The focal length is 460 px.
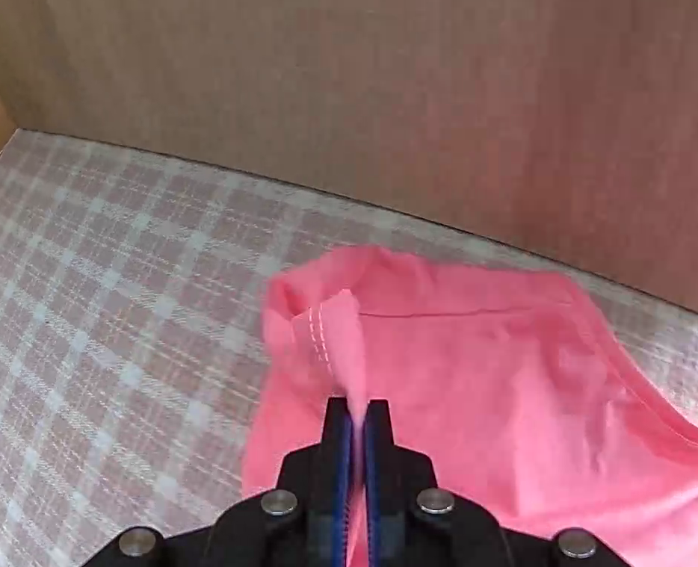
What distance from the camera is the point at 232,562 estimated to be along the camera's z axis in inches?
2.51

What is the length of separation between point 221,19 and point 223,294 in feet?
0.49

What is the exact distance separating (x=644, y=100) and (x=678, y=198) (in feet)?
0.17

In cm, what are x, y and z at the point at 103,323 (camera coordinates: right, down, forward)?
(-15.4, 2.5, 25.8)

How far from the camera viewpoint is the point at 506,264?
0.23 meters

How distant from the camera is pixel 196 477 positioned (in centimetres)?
21.0

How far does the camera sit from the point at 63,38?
260 mm

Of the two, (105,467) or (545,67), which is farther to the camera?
(105,467)

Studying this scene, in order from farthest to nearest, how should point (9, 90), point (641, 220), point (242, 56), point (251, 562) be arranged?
point (9, 90)
point (242, 56)
point (641, 220)
point (251, 562)

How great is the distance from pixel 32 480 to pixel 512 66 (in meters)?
0.35

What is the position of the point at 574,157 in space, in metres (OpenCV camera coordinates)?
(0.099, -0.056, 0.180)

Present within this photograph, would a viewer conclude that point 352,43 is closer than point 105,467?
Yes

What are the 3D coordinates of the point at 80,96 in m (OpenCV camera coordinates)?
(-0.223, -0.156, 0.311)

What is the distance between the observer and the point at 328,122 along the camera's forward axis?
233 mm

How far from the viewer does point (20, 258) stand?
0.30m

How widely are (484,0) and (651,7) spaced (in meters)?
0.06

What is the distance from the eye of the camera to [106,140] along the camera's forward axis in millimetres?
345

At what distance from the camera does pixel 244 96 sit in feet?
0.80

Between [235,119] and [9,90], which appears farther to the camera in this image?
[9,90]

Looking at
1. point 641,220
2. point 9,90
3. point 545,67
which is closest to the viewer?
point 545,67

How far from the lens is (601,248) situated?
210 millimetres

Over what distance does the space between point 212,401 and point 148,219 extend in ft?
0.44

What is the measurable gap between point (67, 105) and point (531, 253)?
15.26 inches
